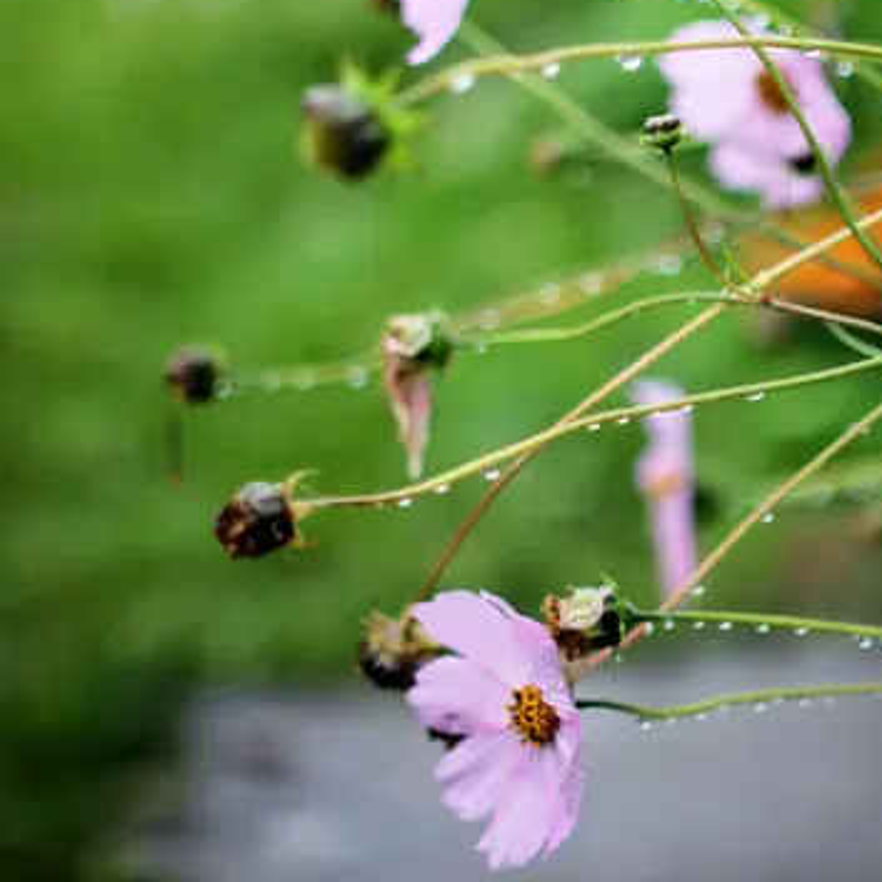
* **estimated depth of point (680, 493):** 992mm
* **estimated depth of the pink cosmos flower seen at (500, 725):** 686mm
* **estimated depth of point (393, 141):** 821mm
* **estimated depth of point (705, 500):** 999mm
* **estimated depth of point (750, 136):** 828mm
